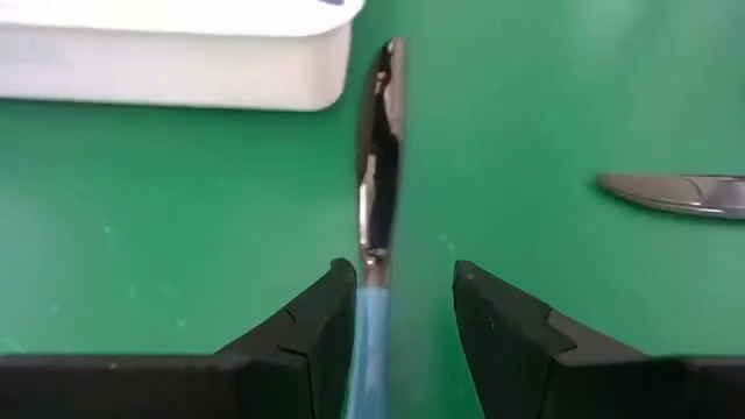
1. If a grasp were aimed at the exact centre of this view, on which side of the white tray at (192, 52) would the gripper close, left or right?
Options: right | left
right
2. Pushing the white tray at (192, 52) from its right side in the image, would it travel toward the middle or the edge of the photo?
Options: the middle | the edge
the edge
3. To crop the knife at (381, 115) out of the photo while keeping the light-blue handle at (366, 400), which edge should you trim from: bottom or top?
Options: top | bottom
top
